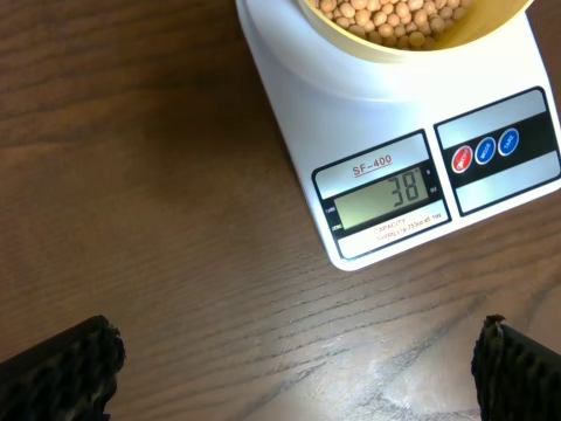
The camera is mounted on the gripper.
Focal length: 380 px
(1) I want to know how far the table at (101,176) is from the scale at (289,95). (Unit: cm) Digits only.
Solution: 12.0
(2) which one is more distant the surface at (348,48) or the table at (101,176)
Solution: table at (101,176)
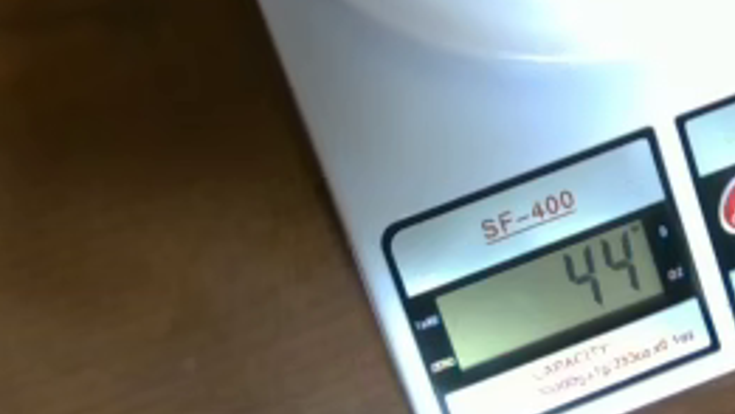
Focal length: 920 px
(3) I want to know how far the display at (561,280) is from the scale at (294,12). (Unit: cm) Digits only.
Solution: 8.6
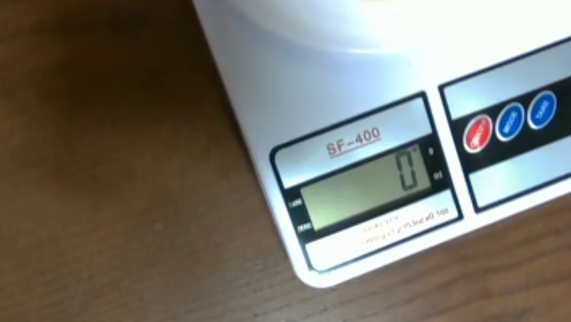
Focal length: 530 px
(4) I want to know how far the scale at (445,156) is from the surface at (532,31). (Unit: cm) Digits only.
Solution: 6.1
